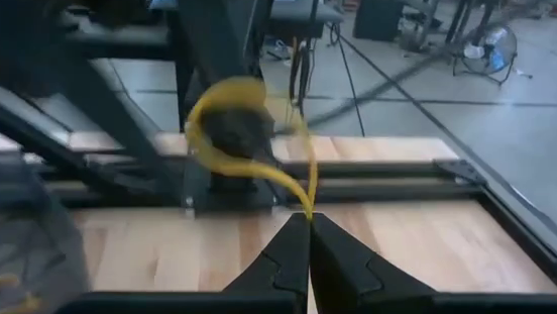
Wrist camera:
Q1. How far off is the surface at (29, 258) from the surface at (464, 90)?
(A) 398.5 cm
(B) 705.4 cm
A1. A

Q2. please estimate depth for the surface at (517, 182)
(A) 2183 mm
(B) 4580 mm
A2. A

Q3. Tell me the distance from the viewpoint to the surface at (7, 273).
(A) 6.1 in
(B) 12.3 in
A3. B

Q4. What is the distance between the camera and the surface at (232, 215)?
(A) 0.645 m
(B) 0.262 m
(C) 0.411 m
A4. C

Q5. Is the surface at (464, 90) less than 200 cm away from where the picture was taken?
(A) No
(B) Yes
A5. A

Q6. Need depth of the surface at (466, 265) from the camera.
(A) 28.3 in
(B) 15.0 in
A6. B

